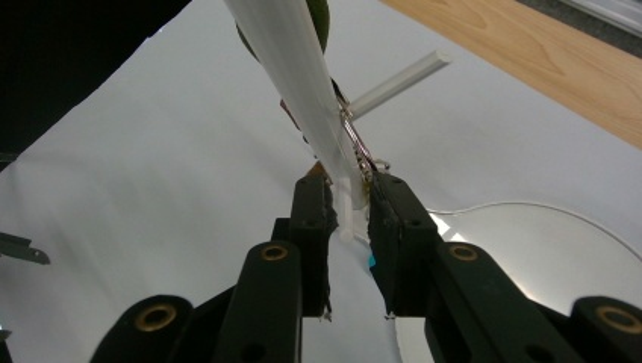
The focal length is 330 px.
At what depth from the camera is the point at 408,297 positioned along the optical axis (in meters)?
0.08

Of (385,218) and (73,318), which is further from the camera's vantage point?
(73,318)

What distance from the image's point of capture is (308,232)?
77mm

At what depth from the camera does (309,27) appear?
0.08 metres

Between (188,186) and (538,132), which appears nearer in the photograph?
(538,132)

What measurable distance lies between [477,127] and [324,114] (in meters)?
0.22

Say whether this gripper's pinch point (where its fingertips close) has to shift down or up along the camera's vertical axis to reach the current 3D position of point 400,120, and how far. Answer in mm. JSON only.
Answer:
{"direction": "up", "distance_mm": 60}

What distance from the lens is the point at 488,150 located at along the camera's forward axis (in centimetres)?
26.5

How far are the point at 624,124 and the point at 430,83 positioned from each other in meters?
0.16

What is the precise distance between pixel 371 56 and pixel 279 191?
0.16 m

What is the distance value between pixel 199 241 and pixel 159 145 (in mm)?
118

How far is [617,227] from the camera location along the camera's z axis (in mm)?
227

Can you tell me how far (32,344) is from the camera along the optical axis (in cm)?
30.7

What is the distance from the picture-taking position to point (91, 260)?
0.32m

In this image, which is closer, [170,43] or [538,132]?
[538,132]

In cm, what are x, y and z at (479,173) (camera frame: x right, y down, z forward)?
(12.6, -0.6, 26.1)

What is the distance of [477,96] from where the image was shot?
0.926 feet

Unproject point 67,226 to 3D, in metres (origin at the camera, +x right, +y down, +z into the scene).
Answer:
(-0.264, 0.047, 0.341)

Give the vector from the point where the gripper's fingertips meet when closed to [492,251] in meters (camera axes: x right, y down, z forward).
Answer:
(0.112, 0.043, 0.118)

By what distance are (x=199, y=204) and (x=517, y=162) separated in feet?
0.91

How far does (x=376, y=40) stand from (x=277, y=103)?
0.381 ft

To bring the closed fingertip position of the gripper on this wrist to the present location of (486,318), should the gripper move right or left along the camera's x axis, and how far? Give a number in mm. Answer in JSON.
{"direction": "right", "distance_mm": 18}

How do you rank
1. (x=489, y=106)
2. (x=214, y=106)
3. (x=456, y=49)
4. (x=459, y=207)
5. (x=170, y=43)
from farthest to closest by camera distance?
(x=170, y=43) → (x=214, y=106) → (x=456, y=49) → (x=489, y=106) → (x=459, y=207)

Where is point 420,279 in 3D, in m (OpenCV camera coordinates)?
(0.024, 0.023, 0.078)

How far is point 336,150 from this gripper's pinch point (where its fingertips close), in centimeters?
2.0

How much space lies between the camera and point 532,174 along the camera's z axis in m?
0.25

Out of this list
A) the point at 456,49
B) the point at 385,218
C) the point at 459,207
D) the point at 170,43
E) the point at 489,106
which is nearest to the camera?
the point at 385,218
